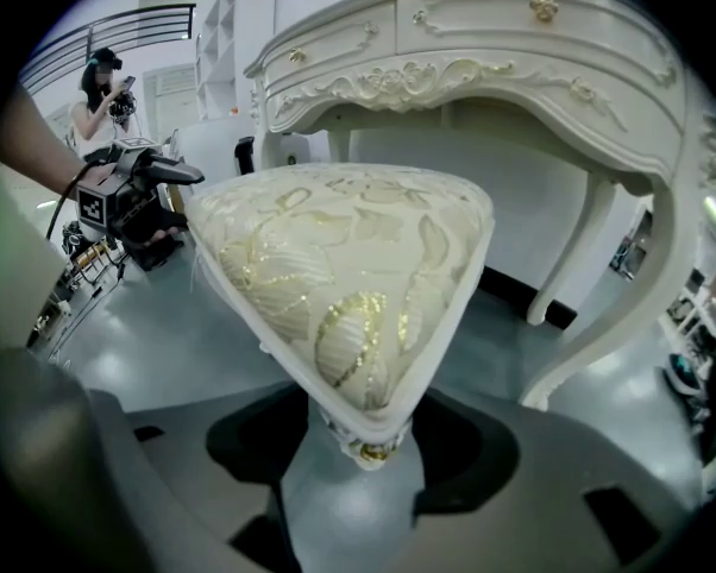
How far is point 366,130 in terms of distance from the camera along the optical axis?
61.9 cm

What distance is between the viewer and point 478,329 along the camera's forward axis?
0.530m

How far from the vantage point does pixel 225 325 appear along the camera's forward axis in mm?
550

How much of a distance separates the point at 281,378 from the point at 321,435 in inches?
6.93

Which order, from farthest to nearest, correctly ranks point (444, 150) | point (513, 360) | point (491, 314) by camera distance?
point (491, 314) > point (444, 150) > point (513, 360)

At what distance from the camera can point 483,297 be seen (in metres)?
0.635

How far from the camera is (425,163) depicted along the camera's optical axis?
1.864ft

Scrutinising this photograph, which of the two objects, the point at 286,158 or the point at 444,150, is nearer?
the point at 444,150

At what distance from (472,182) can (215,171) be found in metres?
1.205

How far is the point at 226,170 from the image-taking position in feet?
2.546

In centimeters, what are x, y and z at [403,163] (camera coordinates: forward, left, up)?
(61.6, -17.6, 48.2)

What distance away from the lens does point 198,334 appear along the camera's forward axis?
51.6cm

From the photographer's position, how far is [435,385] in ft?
1.363

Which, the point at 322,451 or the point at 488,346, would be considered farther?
the point at 488,346

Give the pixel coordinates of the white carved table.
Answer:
[515,57]

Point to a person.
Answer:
[99, 93]

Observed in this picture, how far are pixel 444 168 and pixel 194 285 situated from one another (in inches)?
48.03

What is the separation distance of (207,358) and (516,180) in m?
1.122

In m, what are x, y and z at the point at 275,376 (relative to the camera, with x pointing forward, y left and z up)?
(0.416, 0.217, -0.232)
